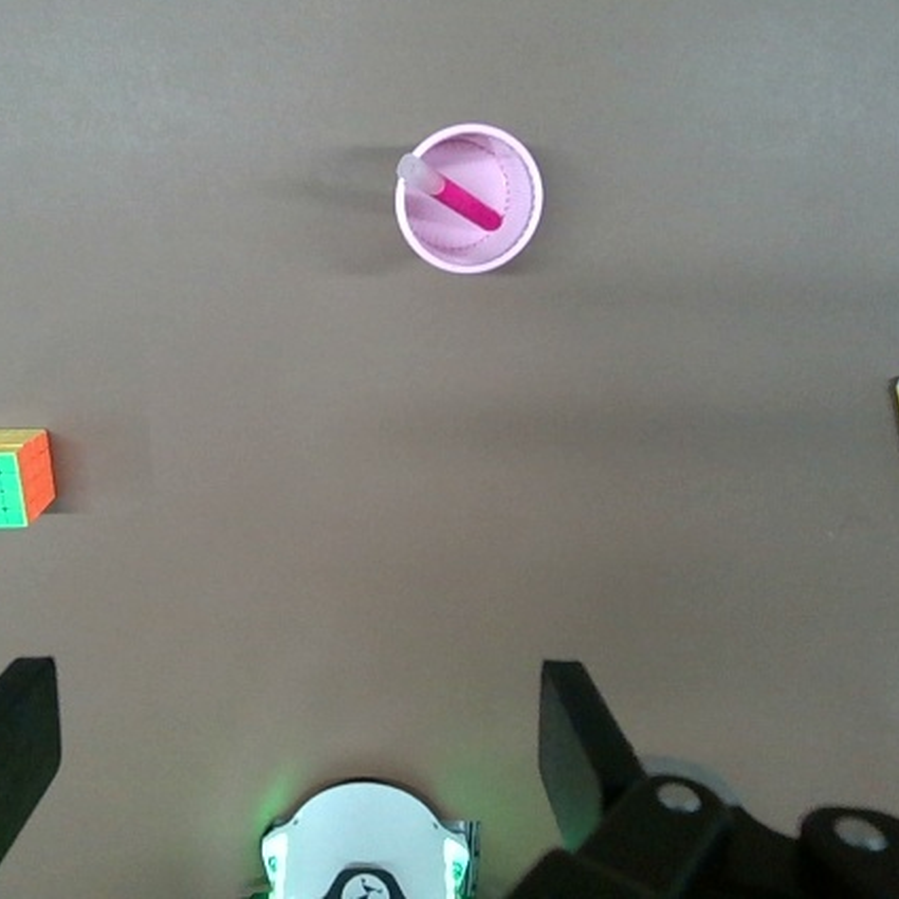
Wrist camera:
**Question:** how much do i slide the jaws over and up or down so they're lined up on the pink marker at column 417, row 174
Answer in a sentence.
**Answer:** Move the gripper 0.050 m to the right and 0.169 m up.

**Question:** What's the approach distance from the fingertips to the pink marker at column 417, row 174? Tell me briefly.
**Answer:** Roughly 0.349 m ahead of the tips.

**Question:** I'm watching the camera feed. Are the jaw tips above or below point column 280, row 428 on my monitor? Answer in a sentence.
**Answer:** The jaw tips appear below point column 280, row 428 in the shot.

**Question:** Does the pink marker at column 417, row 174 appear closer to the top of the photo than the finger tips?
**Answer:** Yes.

